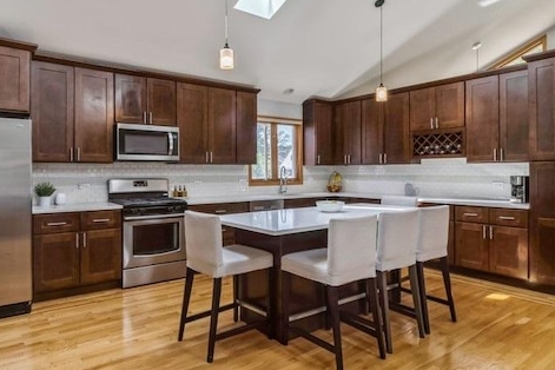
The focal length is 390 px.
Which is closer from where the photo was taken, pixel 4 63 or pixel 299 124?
pixel 4 63

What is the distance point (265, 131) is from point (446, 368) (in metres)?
4.40

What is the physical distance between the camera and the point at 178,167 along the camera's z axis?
5163mm

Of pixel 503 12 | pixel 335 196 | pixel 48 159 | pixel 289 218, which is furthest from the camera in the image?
pixel 335 196

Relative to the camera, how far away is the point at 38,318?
3.24m

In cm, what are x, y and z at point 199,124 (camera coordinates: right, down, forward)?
(-103, -80, 505)

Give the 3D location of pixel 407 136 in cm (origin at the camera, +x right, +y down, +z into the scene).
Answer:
(185, -71, 574)

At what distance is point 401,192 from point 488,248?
5.69 feet

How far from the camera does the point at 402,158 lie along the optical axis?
228 inches

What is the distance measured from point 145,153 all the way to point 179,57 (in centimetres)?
124

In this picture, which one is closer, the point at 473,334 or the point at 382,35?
the point at 473,334

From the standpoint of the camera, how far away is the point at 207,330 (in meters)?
3.03

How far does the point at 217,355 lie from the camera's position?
8.72 feet

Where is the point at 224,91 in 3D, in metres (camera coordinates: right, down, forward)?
(-0.73, -1.28, 5.29)

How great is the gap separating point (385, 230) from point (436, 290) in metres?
1.97

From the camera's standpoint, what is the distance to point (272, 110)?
20.4ft

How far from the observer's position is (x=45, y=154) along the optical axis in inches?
153

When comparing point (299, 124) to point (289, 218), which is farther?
point (299, 124)

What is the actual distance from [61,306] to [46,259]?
0.47 m

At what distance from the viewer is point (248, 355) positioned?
267 cm

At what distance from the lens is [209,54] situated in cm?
471

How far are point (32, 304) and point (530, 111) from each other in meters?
5.30

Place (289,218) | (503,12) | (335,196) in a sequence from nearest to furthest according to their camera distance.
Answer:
(289,218) < (503,12) < (335,196)
